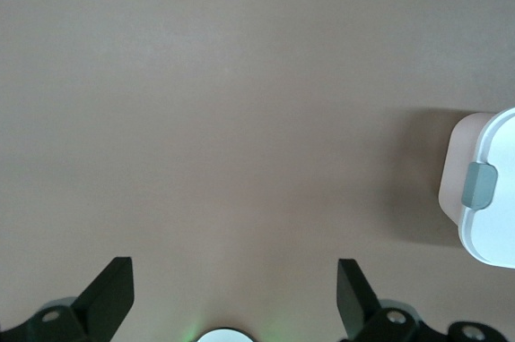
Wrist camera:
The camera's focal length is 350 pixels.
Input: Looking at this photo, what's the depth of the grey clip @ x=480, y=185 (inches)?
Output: about 18.8in
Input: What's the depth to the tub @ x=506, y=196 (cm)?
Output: about 48.6cm
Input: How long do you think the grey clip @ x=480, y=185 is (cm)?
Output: about 6.8cm
